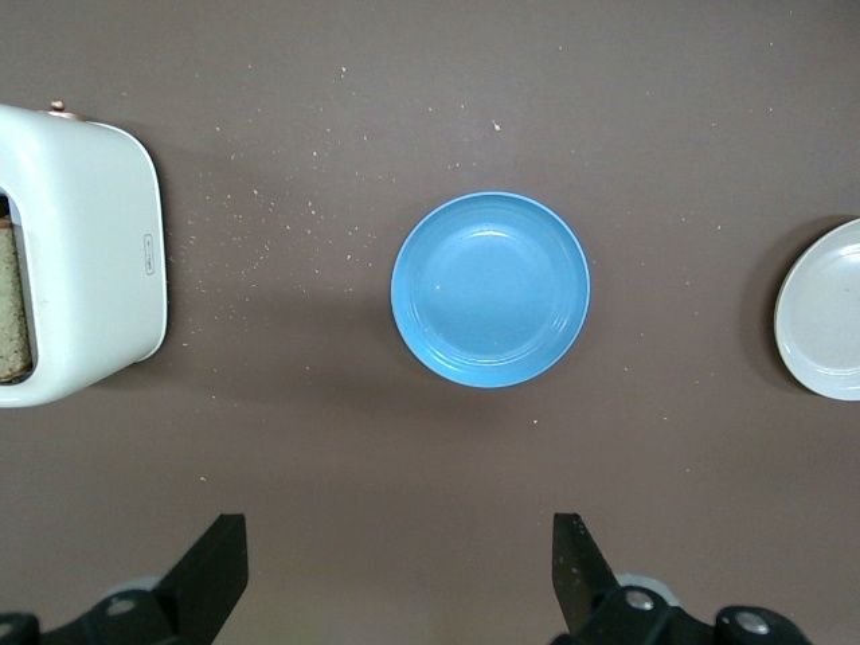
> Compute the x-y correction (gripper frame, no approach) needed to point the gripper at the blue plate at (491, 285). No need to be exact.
right 3 in; up 3 in
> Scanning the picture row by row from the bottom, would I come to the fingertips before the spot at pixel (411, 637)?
no
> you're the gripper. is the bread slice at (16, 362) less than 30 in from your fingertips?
yes
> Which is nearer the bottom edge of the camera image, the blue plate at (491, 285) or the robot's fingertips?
the robot's fingertips
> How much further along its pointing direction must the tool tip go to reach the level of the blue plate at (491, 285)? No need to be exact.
about 15 in
